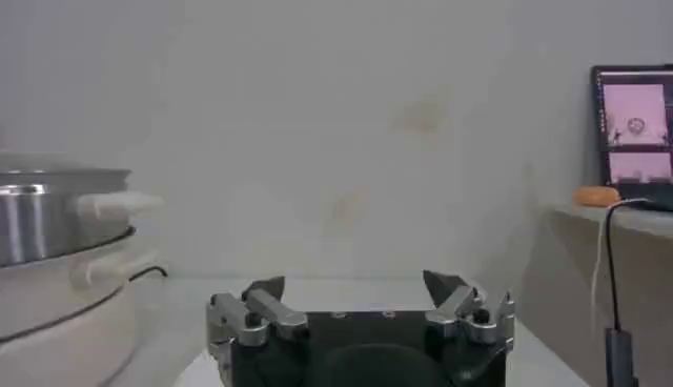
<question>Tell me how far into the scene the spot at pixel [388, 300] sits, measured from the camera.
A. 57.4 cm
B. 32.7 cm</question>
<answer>A</answer>
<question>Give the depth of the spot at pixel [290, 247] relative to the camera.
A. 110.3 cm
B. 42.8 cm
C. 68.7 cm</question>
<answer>C</answer>
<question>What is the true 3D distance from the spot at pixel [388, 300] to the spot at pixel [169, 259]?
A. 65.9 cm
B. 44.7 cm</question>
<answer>B</answer>
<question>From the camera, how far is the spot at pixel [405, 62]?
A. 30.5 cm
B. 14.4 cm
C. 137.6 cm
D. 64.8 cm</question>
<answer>D</answer>
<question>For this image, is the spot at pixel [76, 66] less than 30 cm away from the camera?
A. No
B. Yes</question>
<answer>A</answer>
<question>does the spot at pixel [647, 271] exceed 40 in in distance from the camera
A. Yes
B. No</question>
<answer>B</answer>
